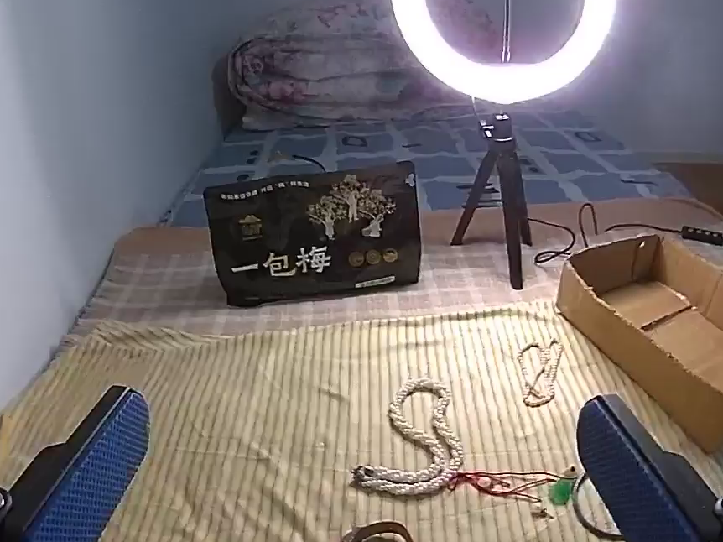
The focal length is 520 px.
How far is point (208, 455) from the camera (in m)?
0.392
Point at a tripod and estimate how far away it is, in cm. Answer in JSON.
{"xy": [502, 150], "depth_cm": 58.8}
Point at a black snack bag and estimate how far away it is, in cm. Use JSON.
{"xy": [288, 237], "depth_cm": 57.4}
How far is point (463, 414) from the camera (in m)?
0.427
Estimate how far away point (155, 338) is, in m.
0.529
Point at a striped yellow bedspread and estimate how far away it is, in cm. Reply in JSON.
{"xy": [241, 419], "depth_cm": 42.9}
